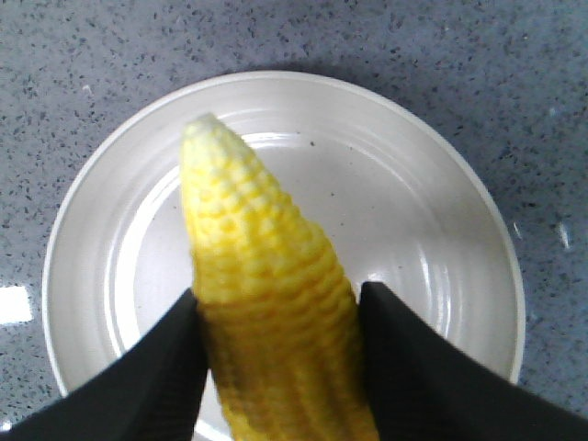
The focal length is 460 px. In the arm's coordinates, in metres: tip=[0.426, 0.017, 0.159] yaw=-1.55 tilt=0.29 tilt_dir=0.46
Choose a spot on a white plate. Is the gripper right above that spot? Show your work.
White plate: at (411, 220)
Going straight down, the gripper lands at: (284, 316)
Offset right in the image ~ 0.044 m
Offset up in the image ~ 0.015 m
Image right, in the arm's axes = (cos(yaw), sin(yaw)) = (cos(-1.55), sin(-1.55)) = (0.021, -1.000)
Image up, in the arm's axes = (-sin(yaw), cos(yaw)) = (1.000, 0.021)
Move = offset right * image right + offset up * image up = 0.044 * (0.021, -1.000) + 0.015 * (1.000, 0.021) = (0.016, -0.044) m
Goal = tip + move = (0.426, 0.017) + (0.016, -0.044) = (0.442, -0.027) m
Distance to move = sqrt(0.016**2 + (-0.044)**2) = 0.047 m
Lined up (within 0.02 m)? 0.047 >= 0.02, so no
